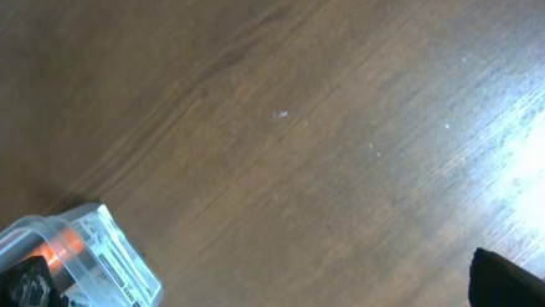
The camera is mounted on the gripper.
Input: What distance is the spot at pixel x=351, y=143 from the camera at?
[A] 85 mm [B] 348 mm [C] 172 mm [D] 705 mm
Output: [B]
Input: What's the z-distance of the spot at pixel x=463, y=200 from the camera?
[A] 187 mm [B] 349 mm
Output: [B]
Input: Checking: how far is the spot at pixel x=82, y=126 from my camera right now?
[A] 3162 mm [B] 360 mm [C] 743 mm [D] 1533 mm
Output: [B]
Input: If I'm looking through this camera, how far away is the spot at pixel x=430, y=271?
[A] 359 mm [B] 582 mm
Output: [A]
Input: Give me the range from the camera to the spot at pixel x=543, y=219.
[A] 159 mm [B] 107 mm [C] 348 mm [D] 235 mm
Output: [C]
